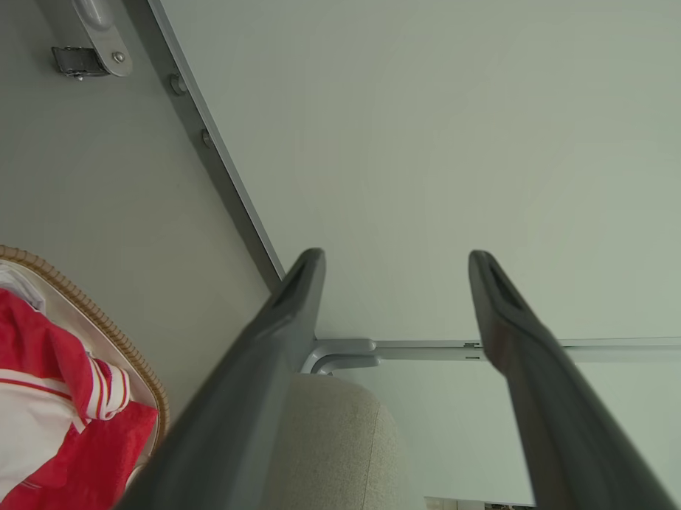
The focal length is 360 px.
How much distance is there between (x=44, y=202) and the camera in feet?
1.537

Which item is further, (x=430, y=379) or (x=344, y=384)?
(x=430, y=379)

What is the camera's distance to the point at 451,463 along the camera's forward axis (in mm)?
1303

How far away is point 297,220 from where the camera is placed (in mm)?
736

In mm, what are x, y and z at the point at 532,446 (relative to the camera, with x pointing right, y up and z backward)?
(35, -36, -62)

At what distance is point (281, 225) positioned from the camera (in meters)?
0.755

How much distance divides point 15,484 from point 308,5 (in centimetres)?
61.2

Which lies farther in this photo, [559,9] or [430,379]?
[430,379]

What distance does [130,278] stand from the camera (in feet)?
1.884

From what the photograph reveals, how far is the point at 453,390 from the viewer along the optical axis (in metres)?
0.999

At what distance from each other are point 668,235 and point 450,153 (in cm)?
41.2

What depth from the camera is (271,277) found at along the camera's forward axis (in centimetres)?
93.8

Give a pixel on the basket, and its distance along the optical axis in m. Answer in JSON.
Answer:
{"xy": [83, 304], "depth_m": 0.360}

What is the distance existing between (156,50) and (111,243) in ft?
1.136

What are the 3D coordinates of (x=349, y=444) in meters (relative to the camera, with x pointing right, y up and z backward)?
(0.015, -0.297, -0.569)

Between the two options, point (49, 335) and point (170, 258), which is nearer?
point (49, 335)

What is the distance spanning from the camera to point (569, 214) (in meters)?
0.577

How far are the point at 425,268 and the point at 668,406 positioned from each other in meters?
0.769

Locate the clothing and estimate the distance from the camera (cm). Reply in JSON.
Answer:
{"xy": [2, 400], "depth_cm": 32.7}
